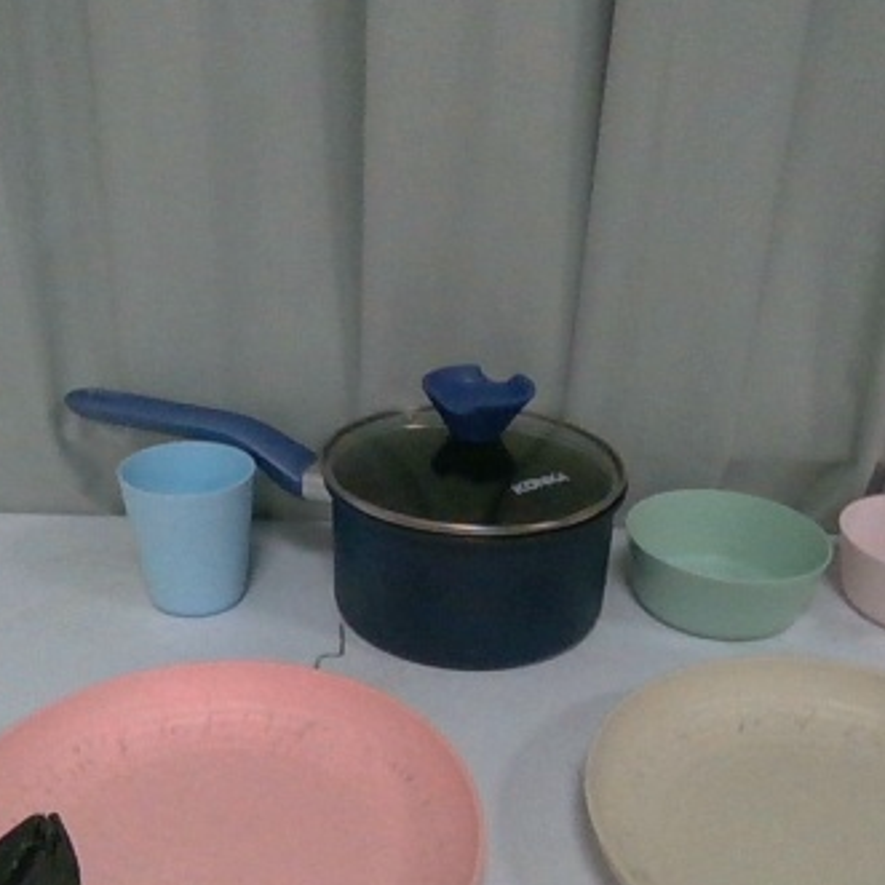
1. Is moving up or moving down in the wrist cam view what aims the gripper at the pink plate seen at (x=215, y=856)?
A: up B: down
B: down
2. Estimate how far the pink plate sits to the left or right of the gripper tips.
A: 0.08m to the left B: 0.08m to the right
A: 0.08m to the left
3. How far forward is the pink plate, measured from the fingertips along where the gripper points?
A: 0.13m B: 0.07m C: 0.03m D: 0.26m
D: 0.26m
